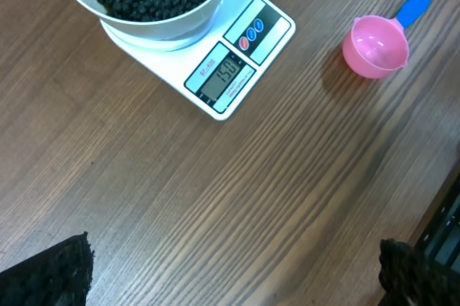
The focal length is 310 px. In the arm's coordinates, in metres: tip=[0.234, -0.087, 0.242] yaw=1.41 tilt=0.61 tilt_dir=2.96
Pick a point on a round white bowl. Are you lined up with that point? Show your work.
Round white bowl: pixel (194, 20)
Where the gripper would land if it went straight down: (237, 208)
Offset right in the image ~ -0.043 m
Offset up in the image ~ 0.177 m
Image right, in the arm's axes = (cos(yaw), sin(yaw)) = (cos(1.41), sin(1.41)) = (0.160, 0.987)
Image up, in the arm's axes = (-sin(yaw), cos(yaw)) = (-0.987, 0.160)
Move = offset right * image right + offset up * image up = -0.043 * (0.160, 0.987) + 0.177 * (-0.987, 0.160) = (-0.182, -0.014) m
New position = tip + move = (0.234, -0.087) + (-0.182, -0.014) = (0.052, -0.101) m
Length of the move = sqrt((-0.182)**2 + (-0.014)**2) = 0.183 m
Lined up (within 0.02 m)? 0.183 >= 0.02, so no
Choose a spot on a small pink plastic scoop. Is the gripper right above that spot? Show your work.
Small pink plastic scoop: pixel (374, 47)
Where the gripper would land if it went straight down: (237, 208)
Offset right in the image ~ 0.163 m
Offset up in the image ~ 0.194 m
Image right, in the arm's axes = (cos(yaw), sin(yaw)) = (cos(1.41), sin(1.41)) = (0.160, 0.987)
Image up, in the arm's axes = (-sin(yaw), cos(yaw)) = (-0.987, 0.160)
Move = offset right * image right + offset up * image up = 0.163 * (0.160, 0.987) + 0.194 * (-0.987, 0.160) = (-0.165, 0.192) m
New position = tip + move = (0.234, -0.087) + (-0.165, 0.192) = (0.069, 0.105) m
Length of the move = sqrt((-0.165)**2 + 0.192**2) = 0.253 m
Lined up (within 0.02 m)? 0.253 >= 0.02, so no
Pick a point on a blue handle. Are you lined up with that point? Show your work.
Blue handle: pixel (417, 4)
Where the gripper would land if it went straight down: (237, 208)
Offset right in the image ~ 0.213 m
Offset up in the image ~ 0.243 m
Image right, in the arm's axes = (cos(yaw), sin(yaw)) = (cos(1.41), sin(1.41)) = (0.160, 0.987)
Image up, in the arm's axes = (-sin(yaw), cos(yaw)) = (-0.987, 0.160)
Move = offset right * image right + offset up * image up = 0.213 * (0.160, 0.987) + 0.243 * (-0.987, 0.160) = (-0.206, 0.249) m
New position = tip + move = (0.234, -0.087) + (-0.206, 0.249) = (0.028, 0.162) m
Length of the move = sqrt((-0.206)**2 + 0.249**2) = 0.323 m
Lined up (within 0.02 m)? 0.323 >= 0.02, so no
